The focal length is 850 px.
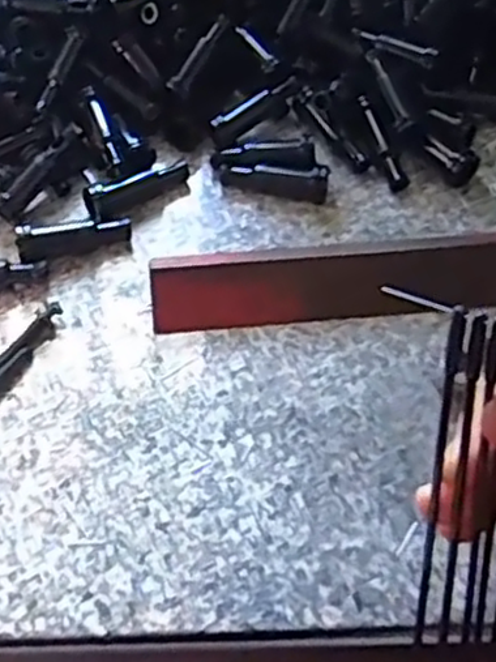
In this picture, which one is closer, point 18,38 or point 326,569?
point 326,569

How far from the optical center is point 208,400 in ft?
1.479

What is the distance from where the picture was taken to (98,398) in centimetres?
45.0

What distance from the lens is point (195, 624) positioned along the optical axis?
0.396 m

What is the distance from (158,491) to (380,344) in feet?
0.468

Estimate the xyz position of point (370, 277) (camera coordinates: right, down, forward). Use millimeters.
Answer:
(68, -31, 480)

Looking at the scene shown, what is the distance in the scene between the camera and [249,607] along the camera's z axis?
40.0 centimetres

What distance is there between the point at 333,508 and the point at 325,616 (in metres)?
0.048

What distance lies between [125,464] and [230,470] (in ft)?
0.169

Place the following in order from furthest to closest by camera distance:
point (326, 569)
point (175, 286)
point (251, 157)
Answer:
point (251, 157)
point (175, 286)
point (326, 569)

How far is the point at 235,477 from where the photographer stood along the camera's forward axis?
43.0 centimetres

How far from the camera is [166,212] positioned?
1.696ft

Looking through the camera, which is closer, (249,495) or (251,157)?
(249,495)

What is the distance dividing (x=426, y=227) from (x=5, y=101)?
0.888 ft

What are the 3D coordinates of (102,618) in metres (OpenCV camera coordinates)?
(-0.064, 0.123, 0.395)

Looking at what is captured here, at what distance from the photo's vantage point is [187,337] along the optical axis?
469 millimetres

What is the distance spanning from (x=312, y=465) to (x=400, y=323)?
0.321 ft

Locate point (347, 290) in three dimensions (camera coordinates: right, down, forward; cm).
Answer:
(5.6, -2.4, 48.0)

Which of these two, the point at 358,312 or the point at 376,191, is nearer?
the point at 358,312

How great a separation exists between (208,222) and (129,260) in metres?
0.054

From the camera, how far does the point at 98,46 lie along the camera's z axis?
0.529 m

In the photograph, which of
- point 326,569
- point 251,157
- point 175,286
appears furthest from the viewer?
point 251,157

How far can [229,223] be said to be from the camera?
513 millimetres
